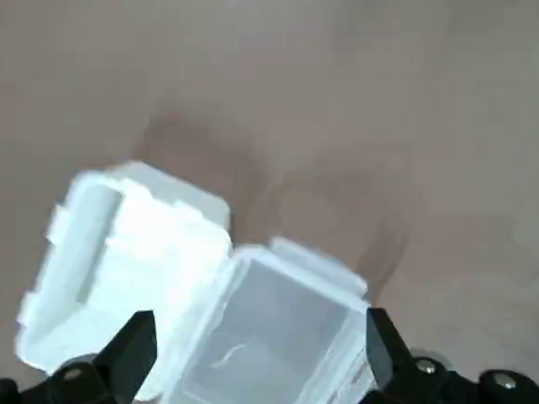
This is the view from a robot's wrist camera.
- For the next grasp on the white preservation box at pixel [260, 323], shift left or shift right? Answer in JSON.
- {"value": "left"}
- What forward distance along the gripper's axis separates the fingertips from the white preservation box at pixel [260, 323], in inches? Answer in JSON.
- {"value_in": 12}
